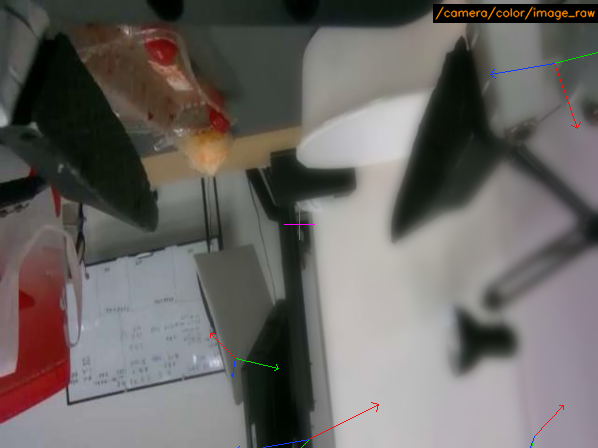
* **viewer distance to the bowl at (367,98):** 26.2 cm
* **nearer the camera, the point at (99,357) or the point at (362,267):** the point at (362,267)
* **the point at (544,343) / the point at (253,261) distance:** 162.3 cm
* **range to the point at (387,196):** 85.0 cm
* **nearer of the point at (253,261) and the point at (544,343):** the point at (544,343)
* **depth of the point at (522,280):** 81.7 cm
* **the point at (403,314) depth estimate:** 84.3 cm
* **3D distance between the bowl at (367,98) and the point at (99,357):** 338.8 cm
